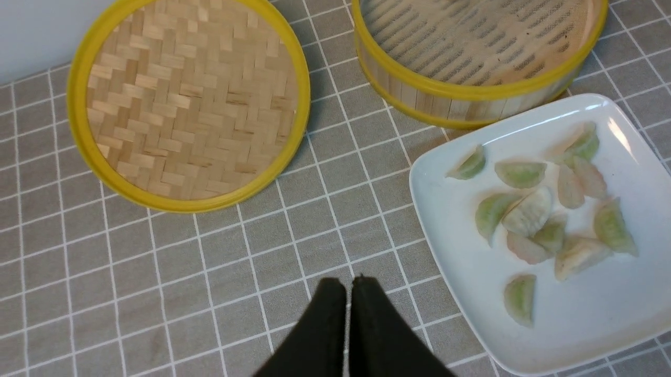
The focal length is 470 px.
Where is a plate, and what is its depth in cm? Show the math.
Location: (602, 312)
Edge pixels: (513, 116), (604, 355)
Apparent size = sqrt((604 - 513)^2 + (355 - 116)^2) = 256 px
Physical size: about 23.7 cm
Depth = focal length * physical size / apparent size = 470 * 23.7 / 256 = 43.5 cm
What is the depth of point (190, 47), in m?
0.533
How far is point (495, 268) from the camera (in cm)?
44.9
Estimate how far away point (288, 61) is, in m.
0.513
